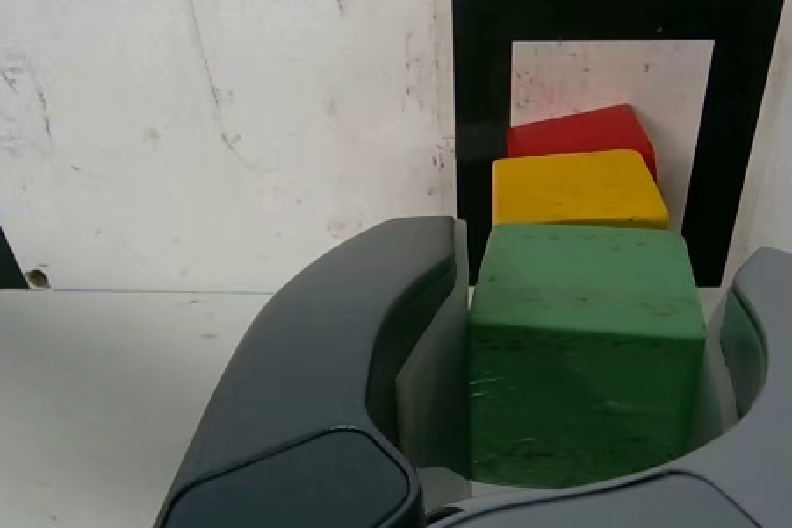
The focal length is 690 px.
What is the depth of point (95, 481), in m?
0.333
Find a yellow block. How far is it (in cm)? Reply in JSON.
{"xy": [592, 188], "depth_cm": 17.3}
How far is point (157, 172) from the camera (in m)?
0.240
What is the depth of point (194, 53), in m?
0.216
